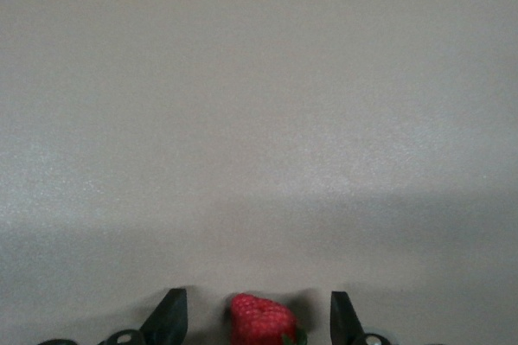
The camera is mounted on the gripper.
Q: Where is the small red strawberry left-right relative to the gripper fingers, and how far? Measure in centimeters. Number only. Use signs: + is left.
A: -0.5
